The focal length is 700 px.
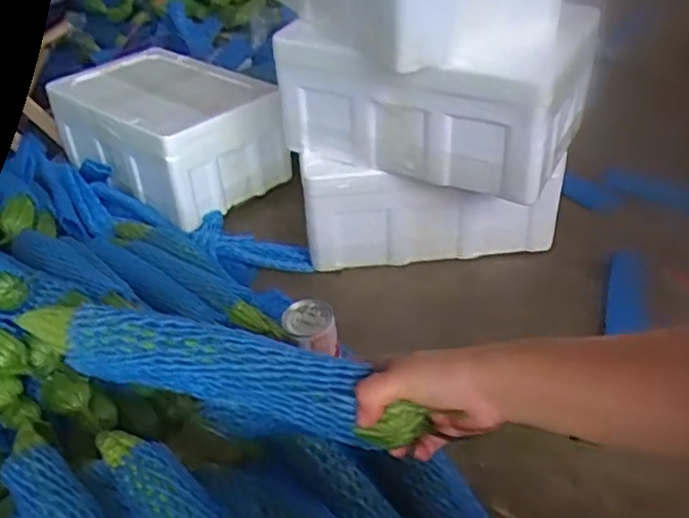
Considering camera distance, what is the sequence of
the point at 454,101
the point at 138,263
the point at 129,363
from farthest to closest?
the point at 138,263 > the point at 454,101 > the point at 129,363

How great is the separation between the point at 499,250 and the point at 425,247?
0.124 metres

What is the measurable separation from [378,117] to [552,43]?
357 mm

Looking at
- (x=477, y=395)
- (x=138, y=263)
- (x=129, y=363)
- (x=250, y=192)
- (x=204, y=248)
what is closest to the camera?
(x=477, y=395)

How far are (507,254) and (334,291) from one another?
28.3 cm

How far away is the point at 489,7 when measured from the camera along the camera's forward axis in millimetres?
995

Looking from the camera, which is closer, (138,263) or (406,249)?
(138,263)

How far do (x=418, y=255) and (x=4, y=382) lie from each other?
0.625m

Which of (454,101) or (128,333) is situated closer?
(128,333)

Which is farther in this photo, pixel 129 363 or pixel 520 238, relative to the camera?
pixel 520 238

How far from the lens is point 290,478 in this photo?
2.399 feet

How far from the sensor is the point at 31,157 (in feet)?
3.660

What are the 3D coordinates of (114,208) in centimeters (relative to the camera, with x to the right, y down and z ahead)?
(-37.8, -8.3, 114.9)

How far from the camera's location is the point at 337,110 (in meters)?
0.957

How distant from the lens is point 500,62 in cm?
117.4

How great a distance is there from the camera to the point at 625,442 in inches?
16.38

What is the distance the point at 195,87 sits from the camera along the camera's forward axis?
1.278 meters

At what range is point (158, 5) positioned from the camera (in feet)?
5.741

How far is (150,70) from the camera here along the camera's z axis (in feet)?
4.210

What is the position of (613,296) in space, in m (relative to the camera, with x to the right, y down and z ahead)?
(0.443, 0.061, 1.151)

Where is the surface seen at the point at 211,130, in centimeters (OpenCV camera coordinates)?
(-21.0, -20.4, 110.2)

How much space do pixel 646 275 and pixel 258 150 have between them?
67.7 cm

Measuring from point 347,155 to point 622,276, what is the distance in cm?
50.5
